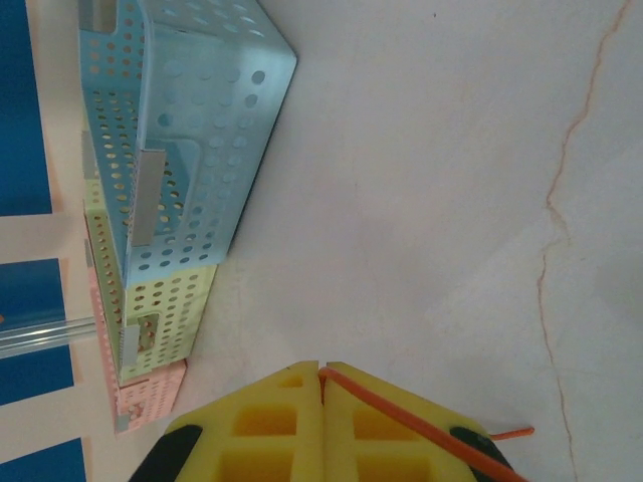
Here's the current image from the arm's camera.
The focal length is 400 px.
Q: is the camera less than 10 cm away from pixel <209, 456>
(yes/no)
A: yes
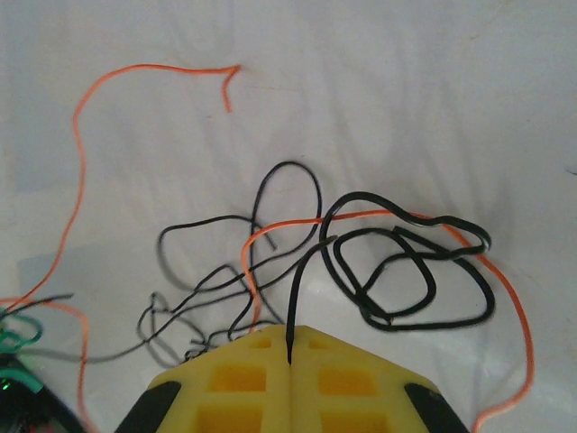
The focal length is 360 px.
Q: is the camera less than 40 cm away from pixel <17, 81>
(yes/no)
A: yes
